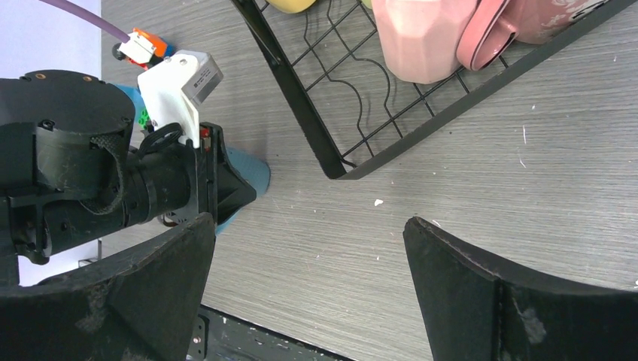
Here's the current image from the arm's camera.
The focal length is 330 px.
Is the light blue cup leftwards compared to the claw? Yes or no?
yes
How far should I advance the hand so its fingertips are level with the light blue cup? Roughly is fine.
Roughly 19 cm.
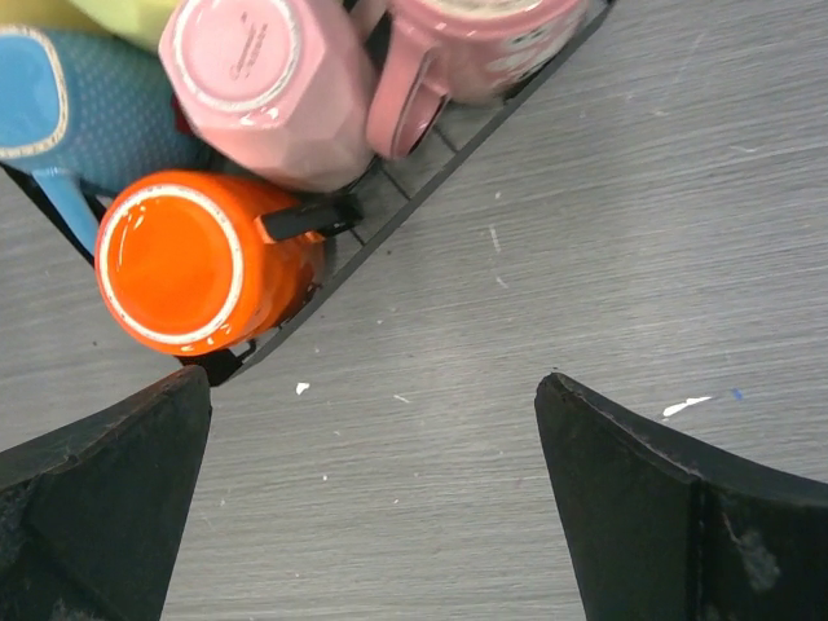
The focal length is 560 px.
Is the pink cup @ <265, 61> leftwards compared to the claw? Yes or no?
yes
How far should I advance the hand so its fingertips are level with the orange cup @ <208, 239>? Roughly is fine.
Roughly 10 cm.
